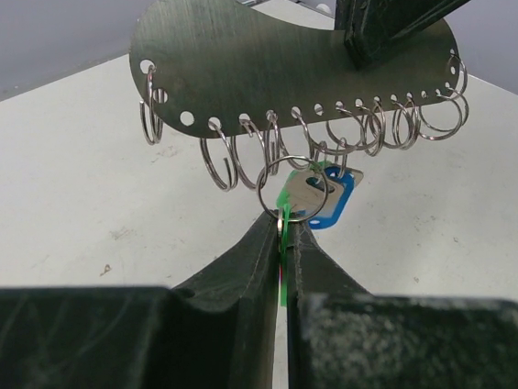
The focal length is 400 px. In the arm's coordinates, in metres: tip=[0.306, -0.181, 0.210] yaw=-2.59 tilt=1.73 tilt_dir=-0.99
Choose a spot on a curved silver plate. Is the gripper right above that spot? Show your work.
Curved silver plate: at (242, 63)
Where the gripper would land: below the picture
Error right in the picture ≈ -0.021 m
Error up in the picture ≈ 0.016 m
Picture right, in the arm's axes = (cos(yaw), sin(yaw)) = (cos(-2.59), sin(-2.59)) = (-0.852, -0.524)
Picture up, in the arm's axes = (-sin(yaw), cos(yaw)) = (0.524, -0.852)
Move = error right * picture right + error up * picture up = -0.021 * (-0.852, -0.524) + 0.016 * (0.524, -0.852) = (0.026, -0.003) m
Target = tip + move = (0.306, -0.181) + (0.026, -0.003) = (0.332, -0.184) m
Distance to move = sqrt(0.026^2 + (-0.003)^2) = 0.026 m
Lined up (within 0.02 m)? 0.026 >= 0.02, so no
